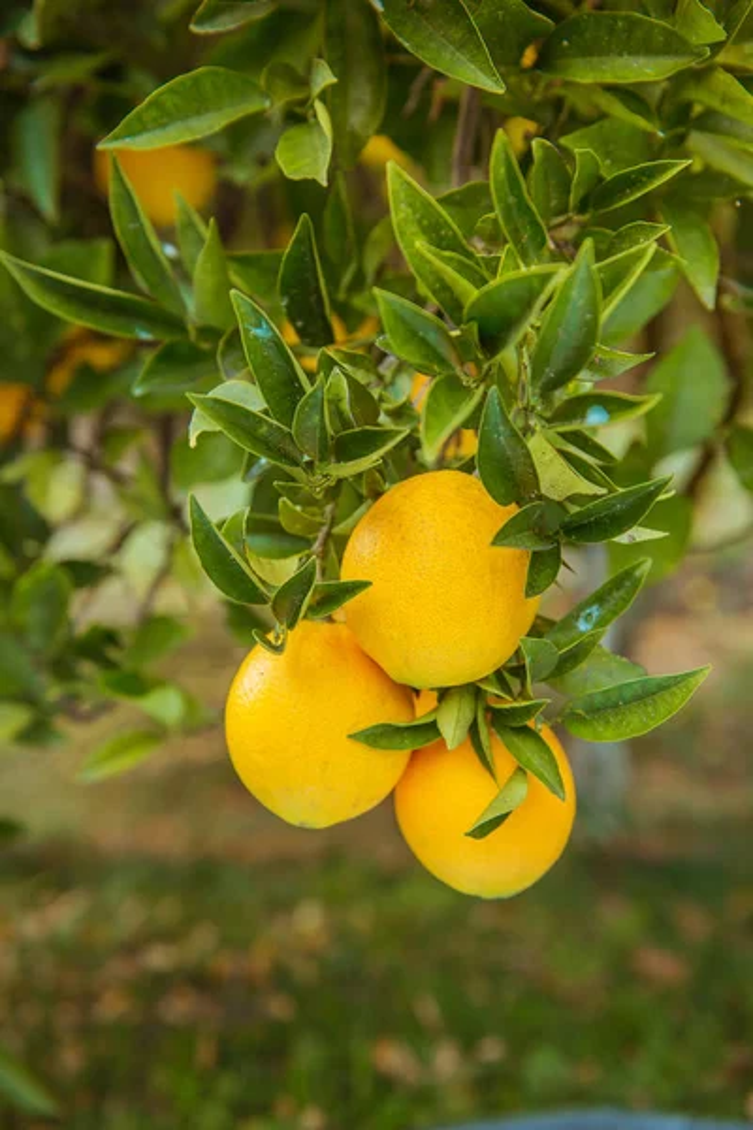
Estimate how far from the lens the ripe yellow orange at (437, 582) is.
24.2 inches
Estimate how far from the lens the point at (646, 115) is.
26.4 inches
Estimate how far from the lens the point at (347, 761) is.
25.4 inches
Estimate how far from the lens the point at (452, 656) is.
24.3 inches
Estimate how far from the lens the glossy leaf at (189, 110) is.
26.9 inches
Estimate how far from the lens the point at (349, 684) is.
25.6 inches
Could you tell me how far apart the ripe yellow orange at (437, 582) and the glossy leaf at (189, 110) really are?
8.7 inches
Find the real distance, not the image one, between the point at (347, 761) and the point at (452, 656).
2.5 inches
